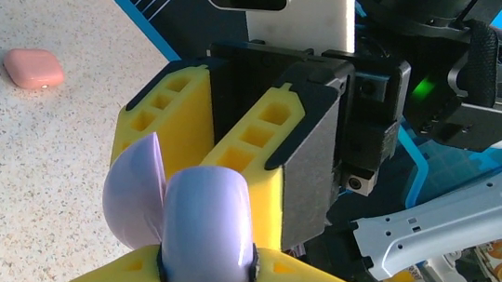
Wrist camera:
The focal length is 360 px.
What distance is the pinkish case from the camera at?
It's about 371mm away.
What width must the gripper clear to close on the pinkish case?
That'd be about 57mm.
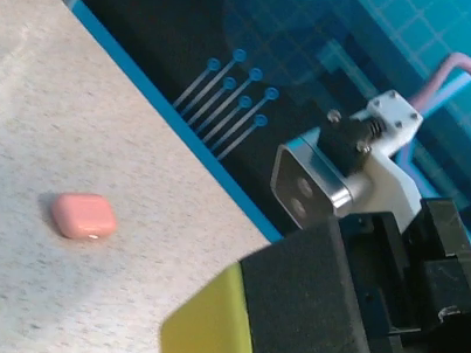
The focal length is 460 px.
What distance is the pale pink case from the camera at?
It's about 406mm away.
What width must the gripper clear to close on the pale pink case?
That'd be about 56mm.
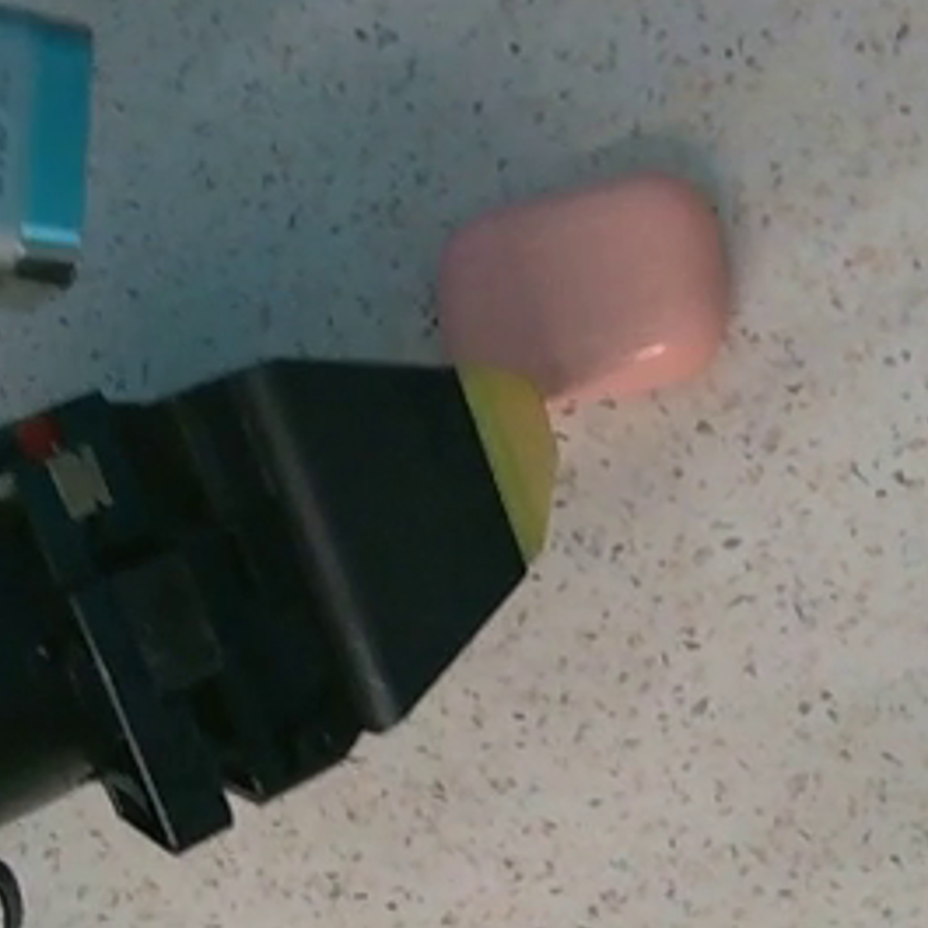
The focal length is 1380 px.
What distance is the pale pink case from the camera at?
It's about 274mm away.
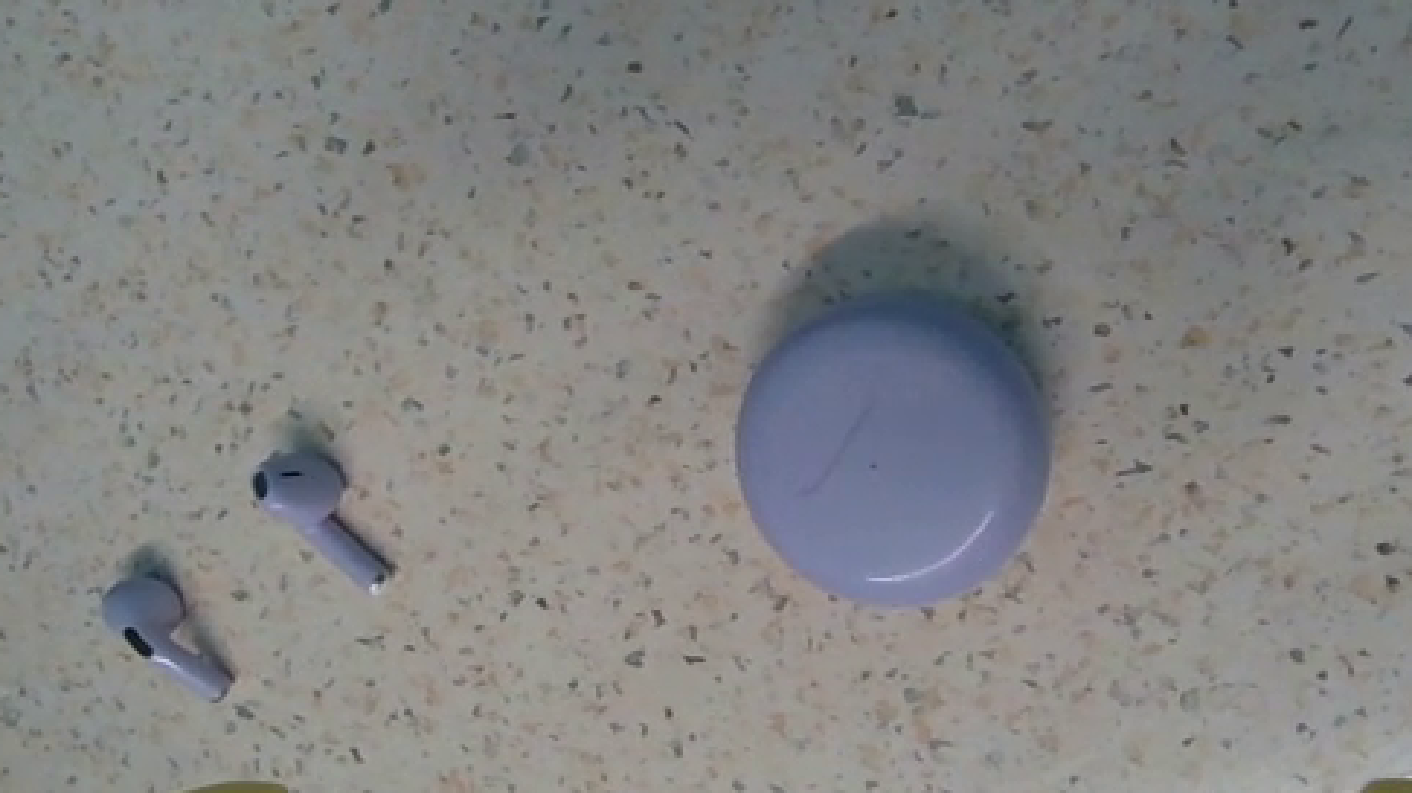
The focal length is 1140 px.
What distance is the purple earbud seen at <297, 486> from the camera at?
It's about 217mm away.
